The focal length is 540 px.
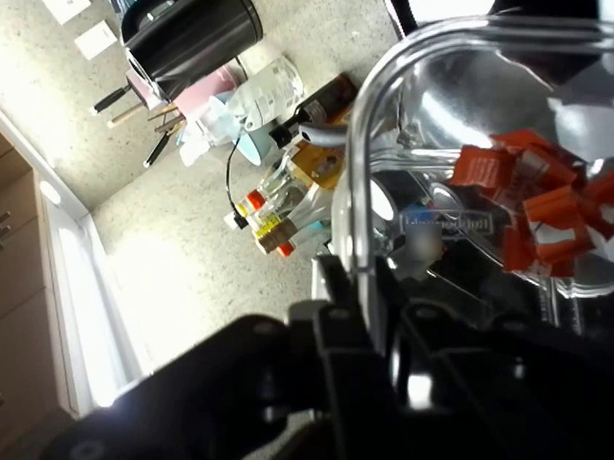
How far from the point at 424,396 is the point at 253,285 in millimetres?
1154

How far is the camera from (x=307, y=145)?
2.866 ft

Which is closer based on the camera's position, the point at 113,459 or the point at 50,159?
the point at 113,459

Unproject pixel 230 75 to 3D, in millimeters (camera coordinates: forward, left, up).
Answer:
(1435, 206, 413)

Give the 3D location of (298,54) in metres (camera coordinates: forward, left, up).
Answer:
(1.023, 0.019, 0.331)

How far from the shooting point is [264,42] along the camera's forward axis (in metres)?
1.142

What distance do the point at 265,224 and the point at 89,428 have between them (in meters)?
0.826

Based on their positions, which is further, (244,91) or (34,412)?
(244,91)

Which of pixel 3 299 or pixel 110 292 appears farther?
pixel 110 292

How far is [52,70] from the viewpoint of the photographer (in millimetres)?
1735

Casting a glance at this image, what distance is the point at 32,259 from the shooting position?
948mm

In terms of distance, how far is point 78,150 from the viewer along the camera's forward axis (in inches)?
72.33

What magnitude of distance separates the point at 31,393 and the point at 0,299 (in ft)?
1.116

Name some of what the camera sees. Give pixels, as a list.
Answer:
- clear bowl (361, 161)

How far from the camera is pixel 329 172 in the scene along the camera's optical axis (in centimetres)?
80.5

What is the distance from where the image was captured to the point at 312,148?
853mm

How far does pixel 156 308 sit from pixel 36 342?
0.707 metres

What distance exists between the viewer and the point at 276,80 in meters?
1.085
